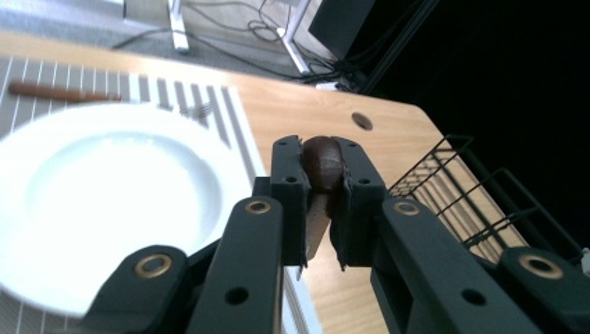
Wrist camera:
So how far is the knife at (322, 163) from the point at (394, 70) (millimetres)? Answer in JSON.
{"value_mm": 1776}
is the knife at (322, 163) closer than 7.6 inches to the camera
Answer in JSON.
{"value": true}
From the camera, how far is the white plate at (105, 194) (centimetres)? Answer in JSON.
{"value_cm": 27.7}
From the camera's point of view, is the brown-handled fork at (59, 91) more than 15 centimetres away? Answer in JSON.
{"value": true}
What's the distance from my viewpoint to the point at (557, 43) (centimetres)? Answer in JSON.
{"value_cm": 111.4}
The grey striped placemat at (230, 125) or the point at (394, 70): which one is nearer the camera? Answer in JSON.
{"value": "grey striped placemat at (230, 125)"}
